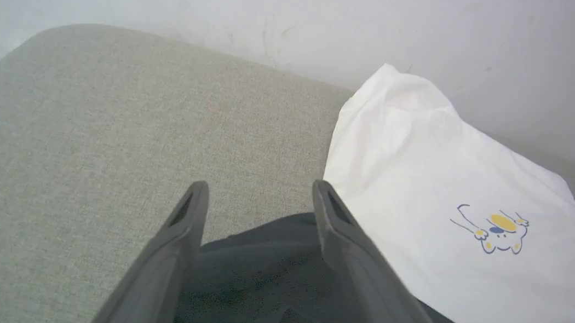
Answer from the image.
Question: Okay, the point at 502,191 versus the point at 205,25: which one's closer to the camera?
Answer: The point at 502,191

Question: The point at 73,164 — depth?
Answer: 20.7cm

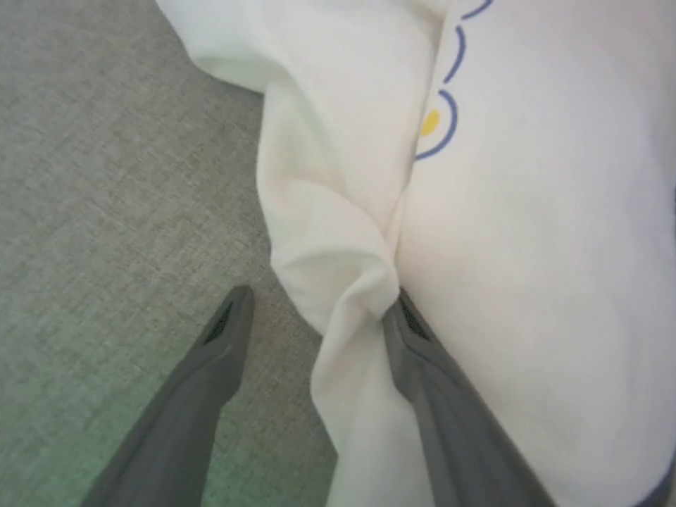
Question: The point at 31,105 — depth?
Answer: 10.1cm

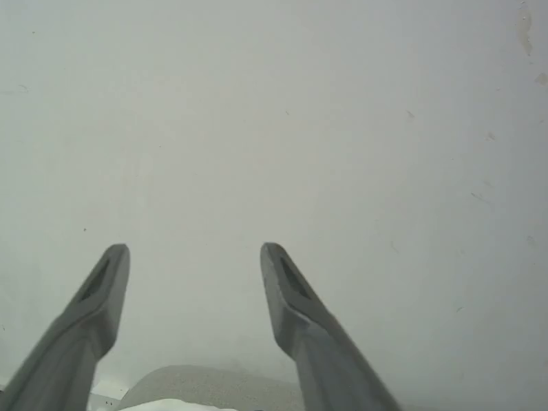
Question: The point at 246,28 — depth?
Answer: 57.4cm

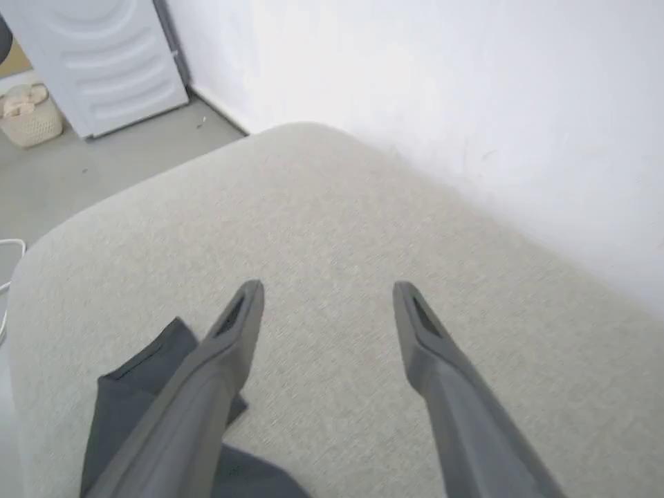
Question: The point at 117,56 — depth?
Answer: 126.2cm

